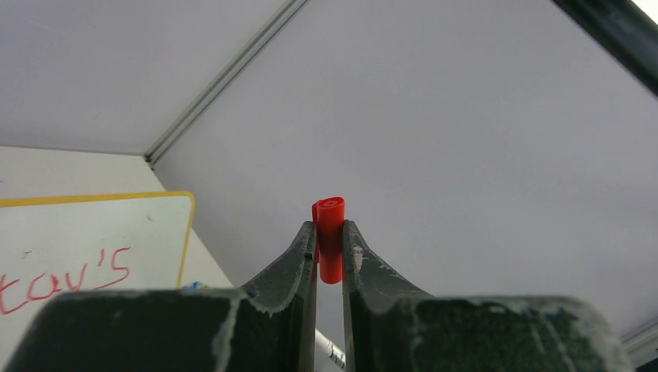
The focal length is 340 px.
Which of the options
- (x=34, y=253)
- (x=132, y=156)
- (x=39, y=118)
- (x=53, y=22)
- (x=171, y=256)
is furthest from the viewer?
(x=132, y=156)

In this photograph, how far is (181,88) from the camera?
31.78 inches

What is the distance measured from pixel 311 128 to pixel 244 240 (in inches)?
13.40

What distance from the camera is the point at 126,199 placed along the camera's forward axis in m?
0.38

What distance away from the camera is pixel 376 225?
784 mm

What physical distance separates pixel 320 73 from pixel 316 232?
0.73 meters

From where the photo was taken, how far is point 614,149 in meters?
0.65

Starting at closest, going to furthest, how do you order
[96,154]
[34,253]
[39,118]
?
[34,253], [39,118], [96,154]

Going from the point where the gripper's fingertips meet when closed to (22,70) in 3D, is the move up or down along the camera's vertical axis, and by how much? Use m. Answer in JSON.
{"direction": "up", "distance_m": 0.204}

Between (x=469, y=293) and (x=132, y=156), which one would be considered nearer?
(x=469, y=293)

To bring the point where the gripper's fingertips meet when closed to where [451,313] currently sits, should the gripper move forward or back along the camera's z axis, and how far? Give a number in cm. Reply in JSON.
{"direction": "back", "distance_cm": 11.7}

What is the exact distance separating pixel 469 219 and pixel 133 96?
0.78m

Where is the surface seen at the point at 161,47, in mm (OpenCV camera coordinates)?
(-348, -281, 668)

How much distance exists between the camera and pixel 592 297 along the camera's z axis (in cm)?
67.1

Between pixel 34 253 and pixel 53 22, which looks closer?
pixel 34 253

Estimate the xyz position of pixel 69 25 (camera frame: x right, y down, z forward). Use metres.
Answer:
(-0.416, -0.254, 0.521)

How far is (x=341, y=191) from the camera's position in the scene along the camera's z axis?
2.636ft

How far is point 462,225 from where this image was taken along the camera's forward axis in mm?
734

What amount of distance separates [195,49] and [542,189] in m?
0.80

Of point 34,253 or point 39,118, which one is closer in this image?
point 34,253

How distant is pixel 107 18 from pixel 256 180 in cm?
44.4

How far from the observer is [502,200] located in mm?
709

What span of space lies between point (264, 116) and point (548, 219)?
2.244 feet

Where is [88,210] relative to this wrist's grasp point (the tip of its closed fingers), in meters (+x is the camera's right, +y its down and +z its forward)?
(-0.246, 0.005, 0.186)

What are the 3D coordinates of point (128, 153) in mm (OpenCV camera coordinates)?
(-538, -88, 869)

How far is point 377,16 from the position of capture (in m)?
0.76

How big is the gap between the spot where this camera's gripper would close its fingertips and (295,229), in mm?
701
